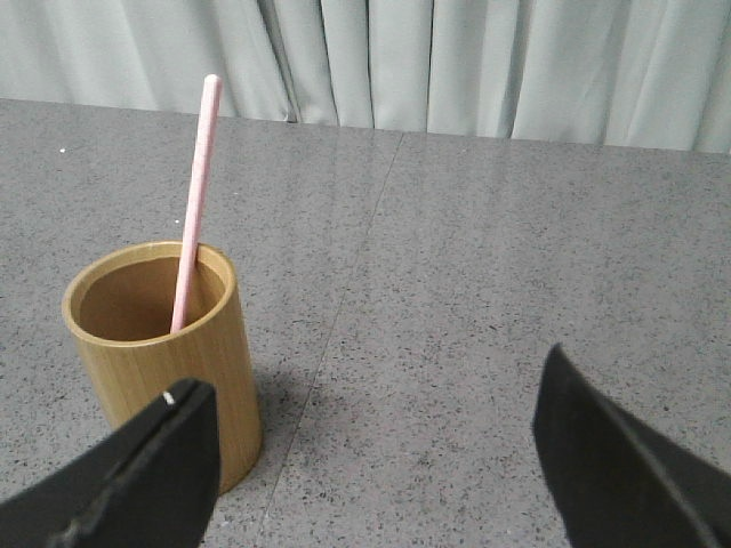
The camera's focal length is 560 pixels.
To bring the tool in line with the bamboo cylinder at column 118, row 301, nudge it left.
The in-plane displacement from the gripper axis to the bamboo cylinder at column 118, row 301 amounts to 5.4 inches to the left and 2.3 inches down.
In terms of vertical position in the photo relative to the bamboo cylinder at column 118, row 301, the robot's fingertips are further down.
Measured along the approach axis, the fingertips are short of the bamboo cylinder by 7.2 inches.
